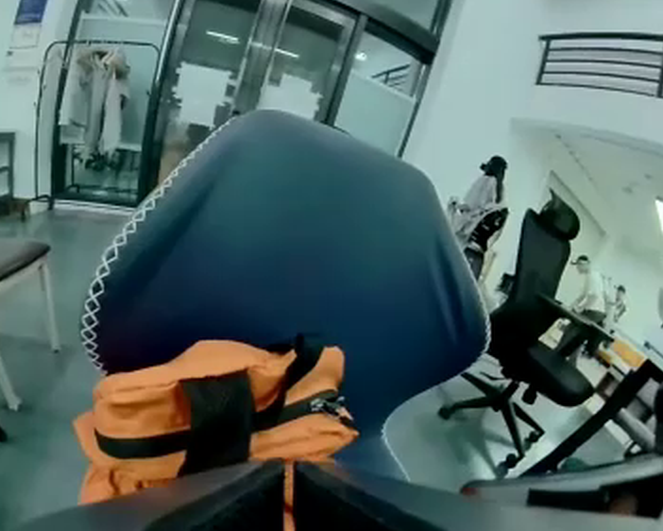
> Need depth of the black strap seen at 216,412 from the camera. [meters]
0.139 meters
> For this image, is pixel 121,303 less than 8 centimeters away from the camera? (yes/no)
no
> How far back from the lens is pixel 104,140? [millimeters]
1725 millimeters
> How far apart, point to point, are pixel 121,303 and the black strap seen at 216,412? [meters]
0.098 meters
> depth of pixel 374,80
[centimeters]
291.5 centimeters
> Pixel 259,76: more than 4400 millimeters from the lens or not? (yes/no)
no
